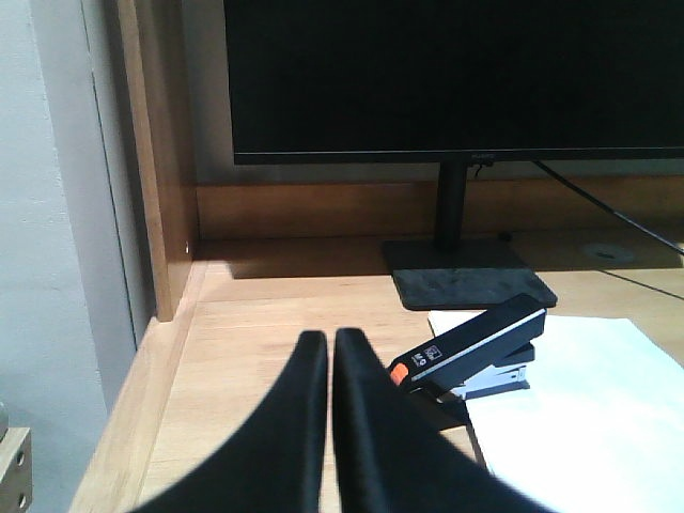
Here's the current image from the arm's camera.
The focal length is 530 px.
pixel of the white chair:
Can't see any white chair
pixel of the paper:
x=584, y=413
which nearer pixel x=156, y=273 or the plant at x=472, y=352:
Not found
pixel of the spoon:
Not in frame
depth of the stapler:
0.41 m
